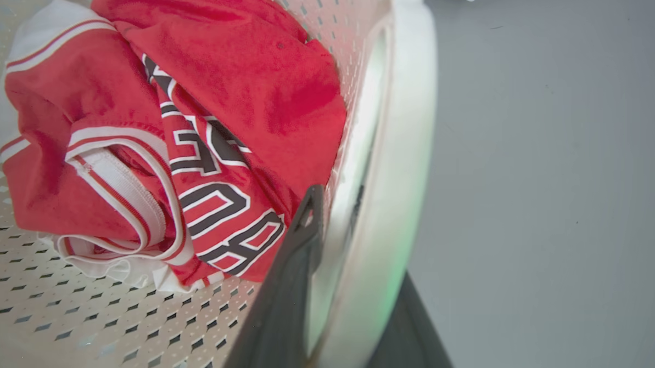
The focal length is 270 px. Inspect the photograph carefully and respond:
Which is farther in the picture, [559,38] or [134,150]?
[559,38]

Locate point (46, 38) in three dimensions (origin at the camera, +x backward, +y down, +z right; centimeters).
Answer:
(-17.3, -9.9, -19.2)

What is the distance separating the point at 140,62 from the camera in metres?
0.182

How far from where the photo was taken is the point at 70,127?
183 mm

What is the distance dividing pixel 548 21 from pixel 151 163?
52.6 cm

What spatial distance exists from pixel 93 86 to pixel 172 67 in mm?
63

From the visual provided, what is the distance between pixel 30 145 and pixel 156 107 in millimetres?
87

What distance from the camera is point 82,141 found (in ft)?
0.577

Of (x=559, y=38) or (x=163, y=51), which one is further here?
(x=559, y=38)

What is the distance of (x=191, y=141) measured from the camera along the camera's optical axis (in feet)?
0.567

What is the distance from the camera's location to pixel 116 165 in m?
0.181

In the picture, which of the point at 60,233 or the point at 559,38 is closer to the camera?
the point at 60,233

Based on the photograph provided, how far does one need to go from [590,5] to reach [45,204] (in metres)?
0.672

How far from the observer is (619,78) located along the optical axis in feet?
1.181

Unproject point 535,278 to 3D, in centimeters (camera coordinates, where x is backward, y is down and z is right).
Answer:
(-28.3, 10.2, 22.3)

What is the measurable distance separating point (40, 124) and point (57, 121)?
10 millimetres

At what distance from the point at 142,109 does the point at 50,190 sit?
82 mm

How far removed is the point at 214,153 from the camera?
6.84 inches

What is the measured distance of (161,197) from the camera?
0.608ft

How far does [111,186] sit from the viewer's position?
17.9 cm

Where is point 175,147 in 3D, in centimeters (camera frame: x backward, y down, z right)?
(-16.9, -2.3, -9.5)
